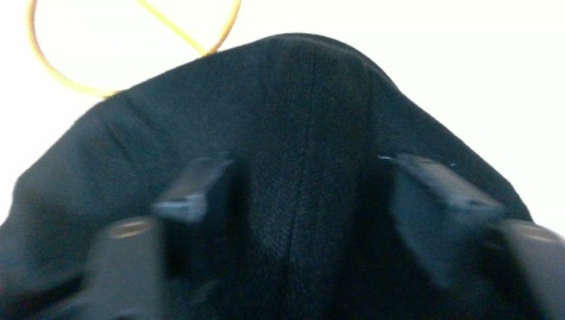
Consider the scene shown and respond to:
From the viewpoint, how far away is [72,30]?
0.211 m

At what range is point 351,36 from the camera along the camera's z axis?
195mm

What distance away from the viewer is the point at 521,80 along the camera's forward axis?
179 millimetres

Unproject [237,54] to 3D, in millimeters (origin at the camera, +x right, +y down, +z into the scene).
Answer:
(-26, -61, 168)

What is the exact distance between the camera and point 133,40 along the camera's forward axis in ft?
0.675

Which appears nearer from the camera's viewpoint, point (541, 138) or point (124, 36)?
point (541, 138)

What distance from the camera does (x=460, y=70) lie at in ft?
0.603

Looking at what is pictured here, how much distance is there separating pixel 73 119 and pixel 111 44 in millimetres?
59

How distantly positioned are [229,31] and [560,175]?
22.2cm

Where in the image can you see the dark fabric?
(300,100)

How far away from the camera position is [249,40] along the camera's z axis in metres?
0.199

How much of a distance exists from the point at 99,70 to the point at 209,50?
8.0 centimetres

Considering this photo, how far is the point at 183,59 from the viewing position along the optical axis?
0.199 metres

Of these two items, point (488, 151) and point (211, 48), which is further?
point (211, 48)

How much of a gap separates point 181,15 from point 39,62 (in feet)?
0.353

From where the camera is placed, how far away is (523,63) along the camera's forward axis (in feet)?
0.597

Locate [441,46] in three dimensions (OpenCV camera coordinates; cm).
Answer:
(10.5, -7.4, 18.8)
